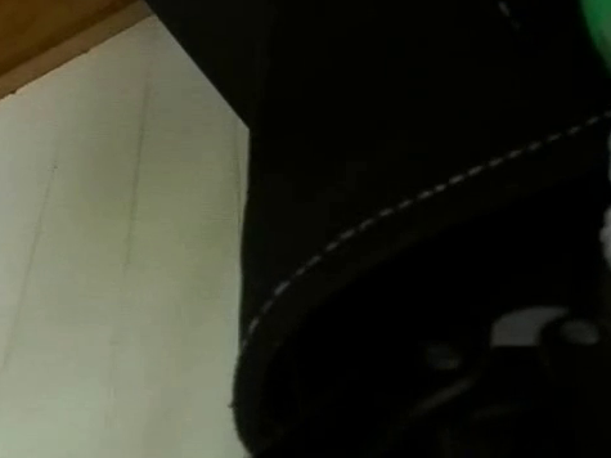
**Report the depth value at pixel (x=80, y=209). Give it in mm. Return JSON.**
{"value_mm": 733}

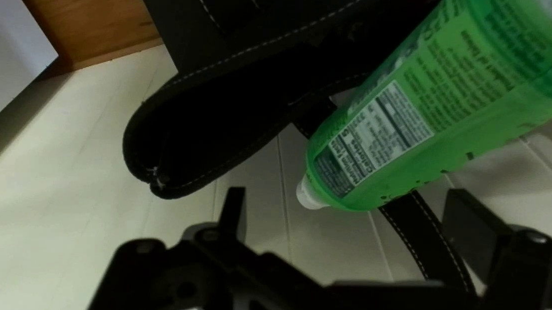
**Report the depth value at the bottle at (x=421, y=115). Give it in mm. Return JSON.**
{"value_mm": 162}

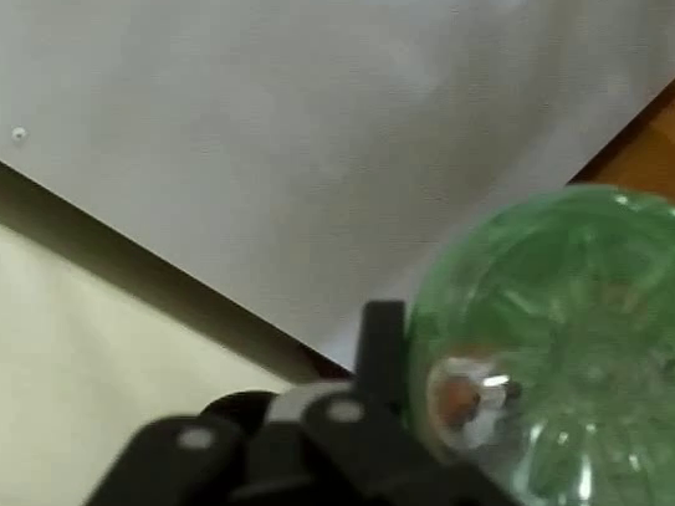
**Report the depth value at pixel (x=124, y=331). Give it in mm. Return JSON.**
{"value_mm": 909}

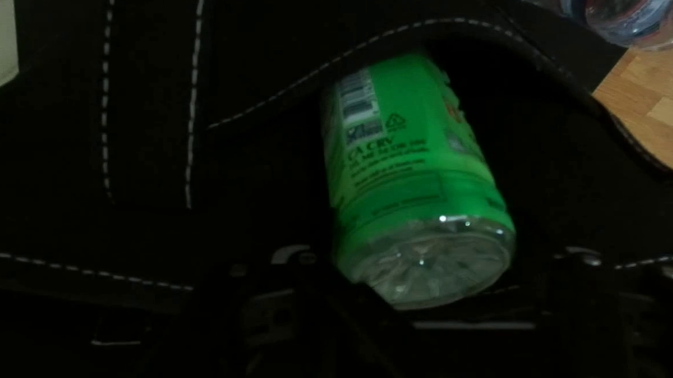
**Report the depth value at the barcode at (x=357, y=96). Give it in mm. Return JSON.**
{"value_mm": 177}

